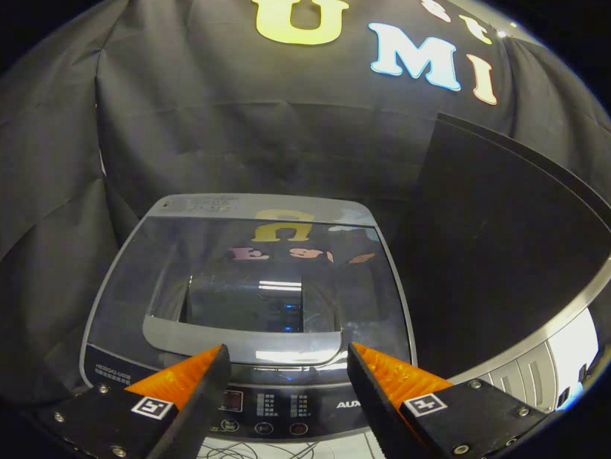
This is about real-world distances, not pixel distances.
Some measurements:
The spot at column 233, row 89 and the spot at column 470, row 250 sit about 29 inches from each other.
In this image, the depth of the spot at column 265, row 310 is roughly 9 inches.
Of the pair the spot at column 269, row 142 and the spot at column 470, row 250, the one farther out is the spot at column 269, row 142.
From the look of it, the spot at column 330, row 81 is 25 inches from the camera.
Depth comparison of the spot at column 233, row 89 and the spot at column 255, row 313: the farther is the spot at column 233, row 89.
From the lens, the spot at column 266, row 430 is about 5 inches away.
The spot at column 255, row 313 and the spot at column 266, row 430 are 6 inches apart.
